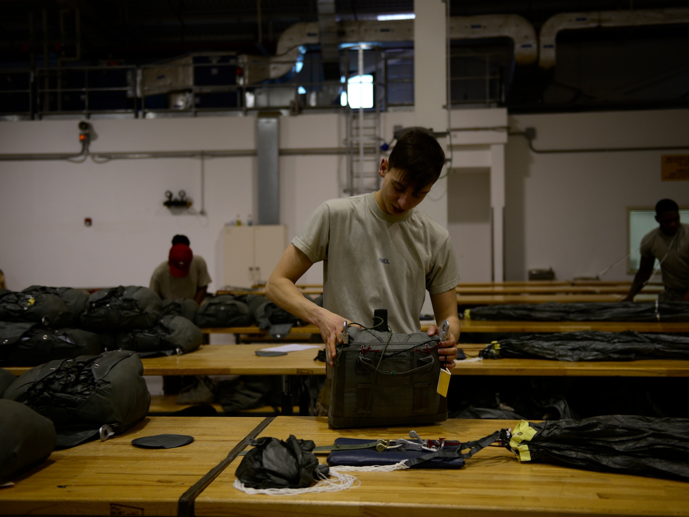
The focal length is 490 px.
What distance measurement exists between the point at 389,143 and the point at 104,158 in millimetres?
4679

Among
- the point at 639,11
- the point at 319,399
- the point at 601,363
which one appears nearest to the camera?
the point at 319,399

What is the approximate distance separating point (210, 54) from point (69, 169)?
9.83ft

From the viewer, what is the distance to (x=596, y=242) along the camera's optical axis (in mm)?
7614

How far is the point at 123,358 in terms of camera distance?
1.79 m

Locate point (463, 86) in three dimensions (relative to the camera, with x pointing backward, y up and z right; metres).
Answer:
(-8.70, 3.08, 2.15)

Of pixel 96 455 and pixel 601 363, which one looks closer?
pixel 96 455

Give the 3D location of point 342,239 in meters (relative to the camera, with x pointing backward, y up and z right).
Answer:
(-1.65, 0.06, -0.01)

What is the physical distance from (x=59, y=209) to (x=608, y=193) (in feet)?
29.3

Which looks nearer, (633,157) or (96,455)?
(96,455)

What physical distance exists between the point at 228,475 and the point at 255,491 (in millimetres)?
139

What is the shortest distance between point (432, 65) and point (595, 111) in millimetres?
5094

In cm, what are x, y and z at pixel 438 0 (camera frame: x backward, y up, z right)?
(-450, 239, 87)

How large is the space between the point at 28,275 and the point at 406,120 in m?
6.68

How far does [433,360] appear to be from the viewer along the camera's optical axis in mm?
1484

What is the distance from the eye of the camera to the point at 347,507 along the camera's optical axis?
1.08 meters

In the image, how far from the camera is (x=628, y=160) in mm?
7535

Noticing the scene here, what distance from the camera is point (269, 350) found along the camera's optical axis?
2.97 m

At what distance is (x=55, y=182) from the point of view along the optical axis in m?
8.19

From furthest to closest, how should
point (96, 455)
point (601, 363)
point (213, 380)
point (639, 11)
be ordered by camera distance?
point (639, 11) → point (213, 380) → point (601, 363) → point (96, 455)

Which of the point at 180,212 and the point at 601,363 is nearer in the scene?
the point at 601,363

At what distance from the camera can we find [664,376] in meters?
2.25

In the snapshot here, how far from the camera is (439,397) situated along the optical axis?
5.11ft
